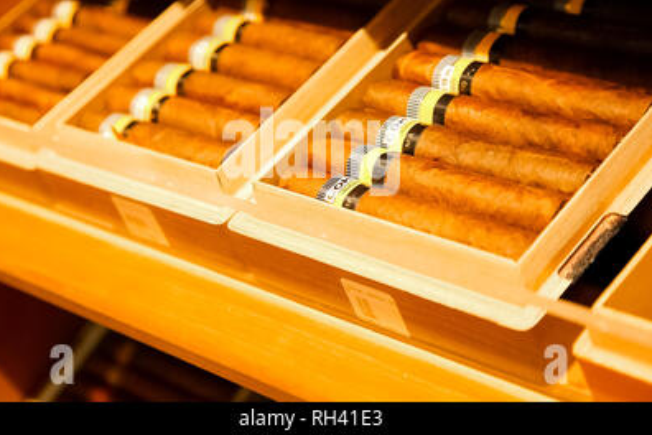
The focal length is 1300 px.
d(the cigar at column 496, row 121, the brown cigar at column 479, row 155) (cm) ... 2
the cigar band at column 400, row 134 span across (cm) ... 2
the cigar at column 496, row 121 width (cm) ... 2
the brown cigar at column 479, row 155 length estimate (cm) ... 12
the cigar at column 496, row 121 real-world length (cm) ... 12
the brown cigar at column 479, row 155 z distance from camera (cm) ... 63
